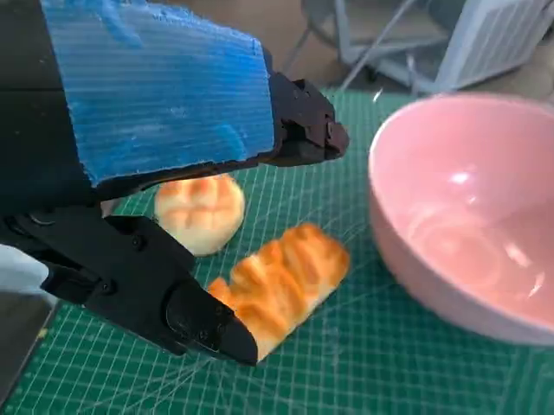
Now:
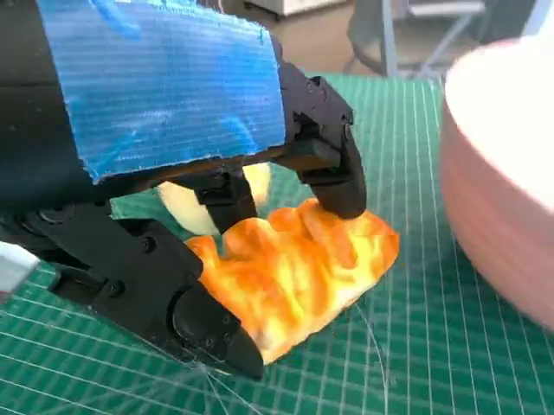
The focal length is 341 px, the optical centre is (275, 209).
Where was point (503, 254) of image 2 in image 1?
[400, 272]
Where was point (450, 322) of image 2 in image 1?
[377, 307]
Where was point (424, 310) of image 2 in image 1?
[360, 300]
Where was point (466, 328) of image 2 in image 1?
[387, 310]
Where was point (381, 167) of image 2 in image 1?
[331, 184]
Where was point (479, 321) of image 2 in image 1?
[396, 304]
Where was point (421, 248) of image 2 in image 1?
[360, 252]
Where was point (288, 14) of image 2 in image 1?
out of view
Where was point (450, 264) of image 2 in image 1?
[379, 263]
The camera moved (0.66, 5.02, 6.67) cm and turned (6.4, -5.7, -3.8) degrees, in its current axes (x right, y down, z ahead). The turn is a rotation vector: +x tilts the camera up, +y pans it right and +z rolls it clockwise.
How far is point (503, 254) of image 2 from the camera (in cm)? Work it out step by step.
Match in image 1: (400, 272)
Lens distortion: small
Without the rotation = (400, 272) rotated by (-6.4, 5.7, 3.8) degrees = (438, 326)
Parallax in y = 326 - 254 = 72 px
Pixels from centre = 326 - 209 = 117 px
Depth = (focal length * move down - pixels from centre * move ahead) / parallax = (341 * 5.02 - 117 * 6.67) / 72 = (1711.82 - 780.39) / 72 = 931.43 / 72 = 12.9 cm
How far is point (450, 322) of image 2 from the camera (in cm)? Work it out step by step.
Match in image 1: (377, 307)
Lens distortion: small
Without the rotation = (377, 307) rotated by (-6.4, 5.7, 3.8) degrees = (412, 363)
Parallax in y = 363 - 322 = 41 px
Pixels from centre = 363 - 209 = 154 px
Depth = (focal length * move down - pixels from centre * move ahead) / parallax = (341 * 5.02 - 154 * 6.67) / 41 = (1711.82 - 1027.18) / 41 = 684.64 / 41 = 16.7 cm
